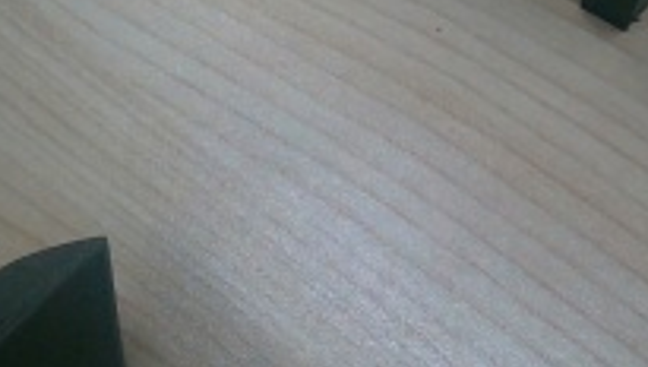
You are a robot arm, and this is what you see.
Q: So is pixel (497,352) further from the camera than 66 millimetres, would you say?
A: yes
Q: Pixel (491,71) is how far from pixel (384,39) (mm)?
A: approx 19 millimetres
Q: If you measured from the camera, would pixel (384,39) or pixel (390,302) be closer?
A: Pixel (390,302) is the nearer one.
Q: Camera distance of pixel (497,121) (mm)?
A: It's 108 millimetres away.
Q: Where along the depth axis is pixel (472,248), counting from the camera (mm)?
A: The depth is 97 millimetres.
Q: Let me check the distance from pixel (165,93) to pixel (497,352). [mm]
A: Looks like 67 millimetres.
Q: Depth reading at pixel (491,71) (mm)?
A: Around 112 millimetres.
